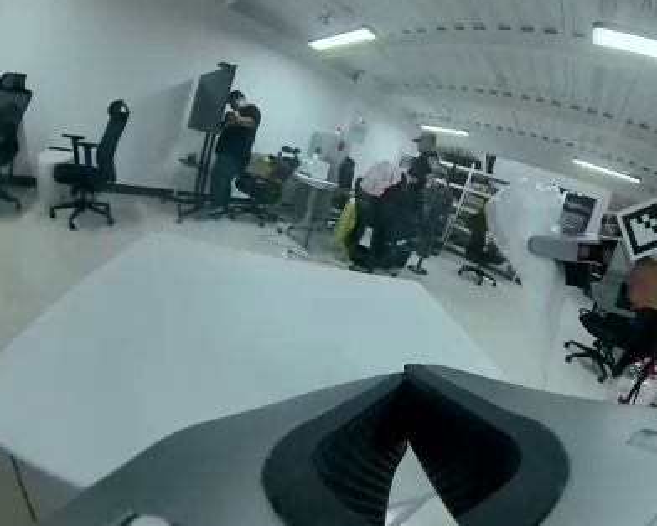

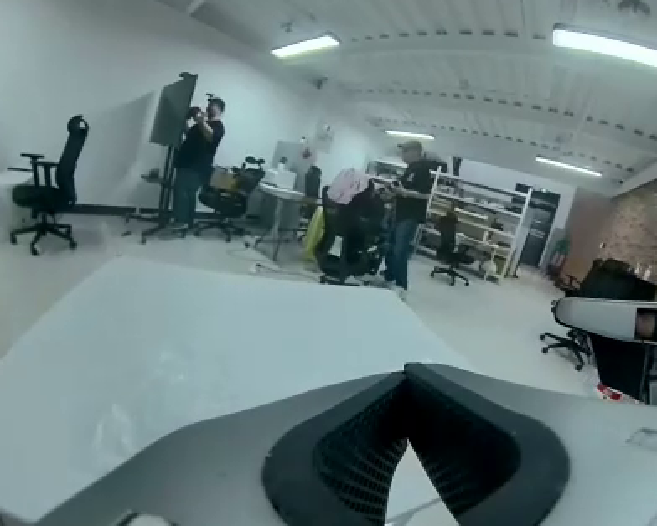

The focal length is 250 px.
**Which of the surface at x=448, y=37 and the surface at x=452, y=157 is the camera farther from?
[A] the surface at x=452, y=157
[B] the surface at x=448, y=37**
A

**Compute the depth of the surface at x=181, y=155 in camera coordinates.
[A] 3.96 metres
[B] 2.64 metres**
B

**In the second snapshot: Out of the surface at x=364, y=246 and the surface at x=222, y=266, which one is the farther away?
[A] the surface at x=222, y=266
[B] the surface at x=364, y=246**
A

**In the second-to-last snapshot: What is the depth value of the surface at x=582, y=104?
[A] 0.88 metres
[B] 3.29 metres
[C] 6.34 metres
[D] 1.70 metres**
D

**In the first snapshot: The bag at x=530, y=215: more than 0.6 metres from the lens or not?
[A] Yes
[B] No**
B

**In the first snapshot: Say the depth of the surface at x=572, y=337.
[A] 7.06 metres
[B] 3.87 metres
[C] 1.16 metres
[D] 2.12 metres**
D

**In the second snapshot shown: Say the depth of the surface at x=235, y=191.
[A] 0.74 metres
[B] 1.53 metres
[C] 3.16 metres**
C

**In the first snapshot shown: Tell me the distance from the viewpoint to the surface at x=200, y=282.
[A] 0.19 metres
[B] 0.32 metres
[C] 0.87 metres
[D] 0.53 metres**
D

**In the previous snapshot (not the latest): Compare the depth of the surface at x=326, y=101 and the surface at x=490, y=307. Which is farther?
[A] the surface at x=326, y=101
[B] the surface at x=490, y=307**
A

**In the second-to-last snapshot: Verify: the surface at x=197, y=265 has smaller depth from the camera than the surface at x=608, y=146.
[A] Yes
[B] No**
A

